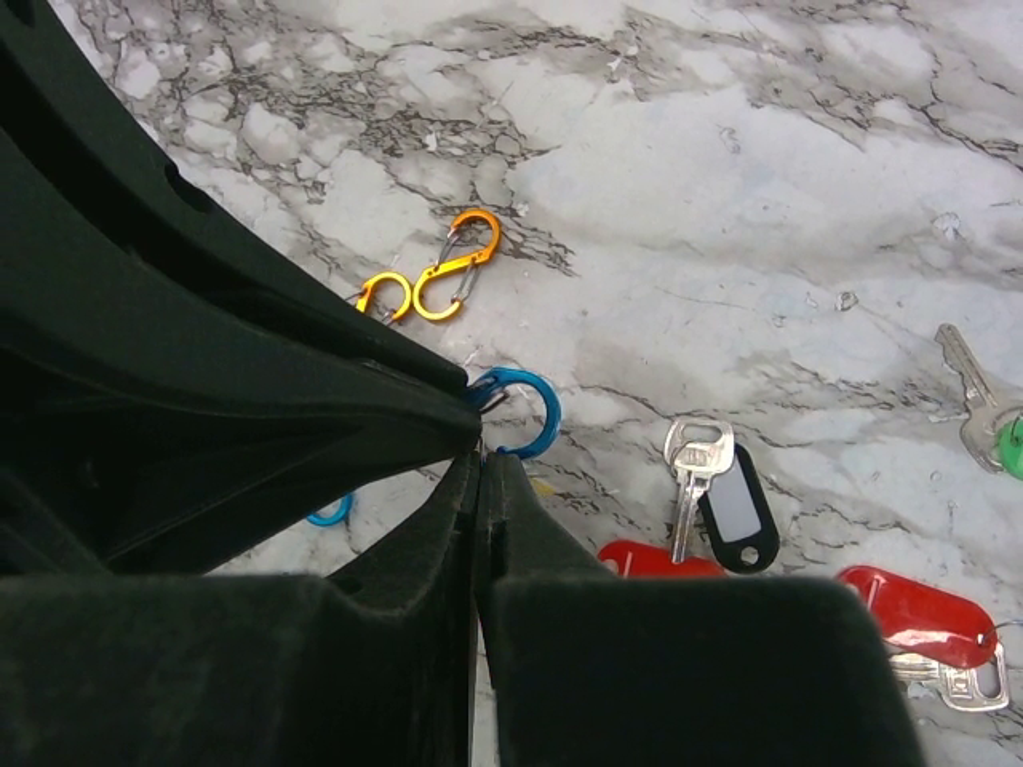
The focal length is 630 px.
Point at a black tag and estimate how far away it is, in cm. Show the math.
Pixel: (732, 507)
Endpoints: (704, 522), (767, 501)
Apparent size = sqrt((767 - 704)^2 + (522 - 501)^2) = 66 px
True size ≈ 2.2 cm
Distance from the camera = focal length * true size / apparent size = 630 * 2.2 / 66 = 21.0 cm
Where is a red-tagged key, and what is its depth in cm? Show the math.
Pixel: (929, 622)
Endpoints: (904, 647), (925, 585)
Apparent size = sqrt((925 - 904)^2 + (647 - 585)^2) = 65 px
True size ≈ 2.2 cm
Distance from the camera = focal length * true size / apparent size = 630 * 2.2 / 65 = 21.3 cm
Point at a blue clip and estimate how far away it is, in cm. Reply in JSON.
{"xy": [496, 379], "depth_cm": 15.5}
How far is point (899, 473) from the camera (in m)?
0.216
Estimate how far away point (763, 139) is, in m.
0.249
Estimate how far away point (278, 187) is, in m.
0.294
